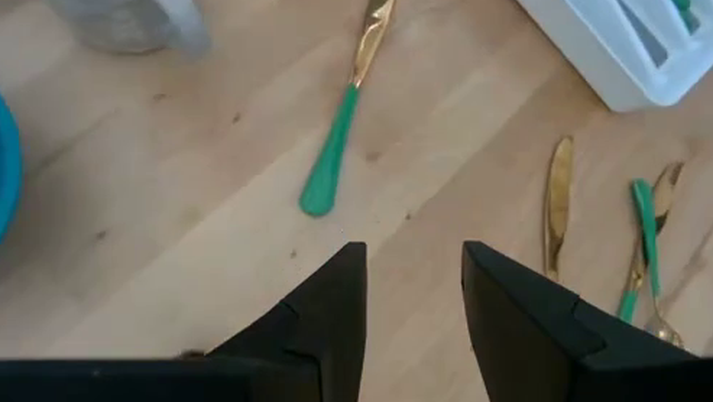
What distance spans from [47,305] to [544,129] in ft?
1.211

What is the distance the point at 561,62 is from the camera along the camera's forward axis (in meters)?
0.393

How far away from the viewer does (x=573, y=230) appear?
0.362 m

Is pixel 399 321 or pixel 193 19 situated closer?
pixel 193 19

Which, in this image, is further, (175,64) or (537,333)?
(175,64)

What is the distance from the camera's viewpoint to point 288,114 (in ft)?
1.094

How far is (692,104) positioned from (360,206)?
328 mm

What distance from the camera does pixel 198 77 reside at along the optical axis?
1.070ft

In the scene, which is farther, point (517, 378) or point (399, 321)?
point (399, 321)

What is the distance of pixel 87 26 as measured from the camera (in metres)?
0.280

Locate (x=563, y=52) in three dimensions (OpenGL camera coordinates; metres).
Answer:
(0.176, 0.126, -0.388)

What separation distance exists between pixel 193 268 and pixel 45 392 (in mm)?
277

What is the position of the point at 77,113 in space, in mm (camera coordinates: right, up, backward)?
(-181, 57, -305)

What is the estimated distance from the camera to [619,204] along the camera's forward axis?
375mm

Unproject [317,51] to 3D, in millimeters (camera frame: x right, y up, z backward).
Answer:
(-29, 112, -348)

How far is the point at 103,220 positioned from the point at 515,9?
35.9cm

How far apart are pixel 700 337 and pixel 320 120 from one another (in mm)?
344

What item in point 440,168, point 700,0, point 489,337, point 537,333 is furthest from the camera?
point 700,0

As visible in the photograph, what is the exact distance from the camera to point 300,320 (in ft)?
0.226

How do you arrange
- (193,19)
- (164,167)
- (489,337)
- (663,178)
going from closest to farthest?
(489,337) → (193,19) → (164,167) → (663,178)

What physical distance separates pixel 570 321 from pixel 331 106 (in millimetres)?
293

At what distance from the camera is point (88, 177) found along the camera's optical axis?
0.299 m

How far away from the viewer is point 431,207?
13.45 inches
